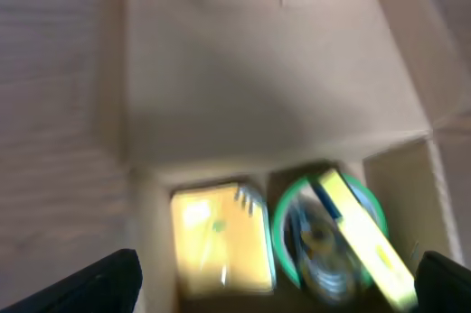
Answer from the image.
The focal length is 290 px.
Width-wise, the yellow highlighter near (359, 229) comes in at 24 millimeters.
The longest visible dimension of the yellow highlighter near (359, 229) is 112 millimeters.
